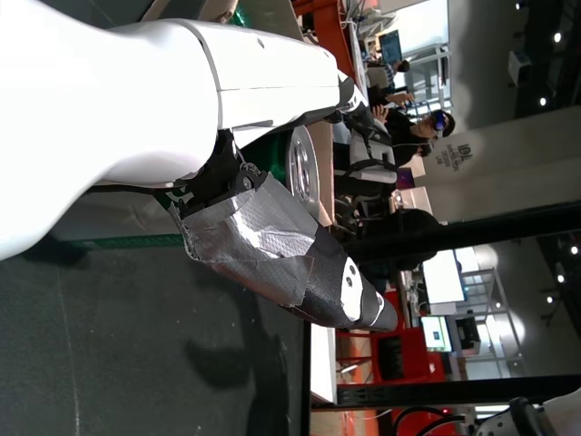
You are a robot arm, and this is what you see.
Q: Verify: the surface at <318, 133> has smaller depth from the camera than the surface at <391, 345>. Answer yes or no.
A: yes
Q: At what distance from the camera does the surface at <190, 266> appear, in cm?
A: 28.6 centimetres
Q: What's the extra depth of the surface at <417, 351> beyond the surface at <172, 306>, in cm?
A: 217.2 centimetres
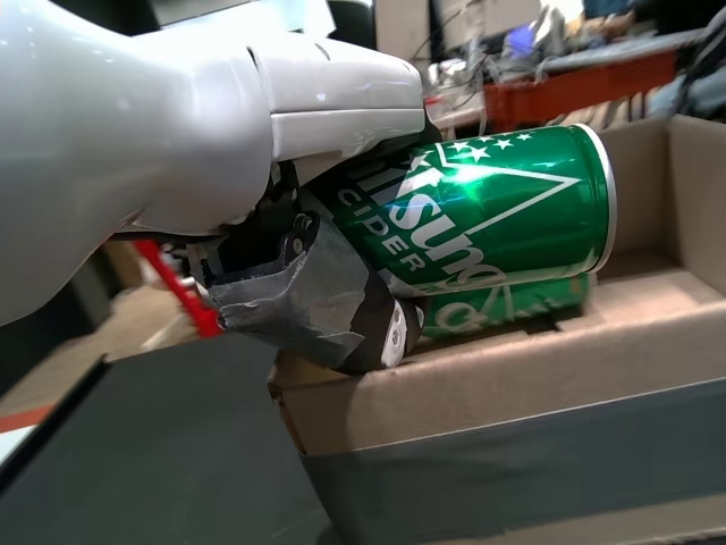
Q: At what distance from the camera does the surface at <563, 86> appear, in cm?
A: 103.3 centimetres
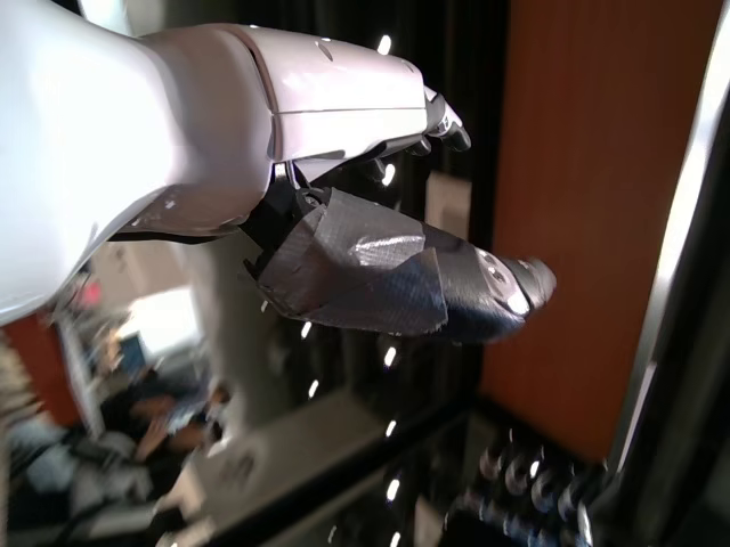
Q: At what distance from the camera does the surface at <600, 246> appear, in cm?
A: 56.8 centimetres
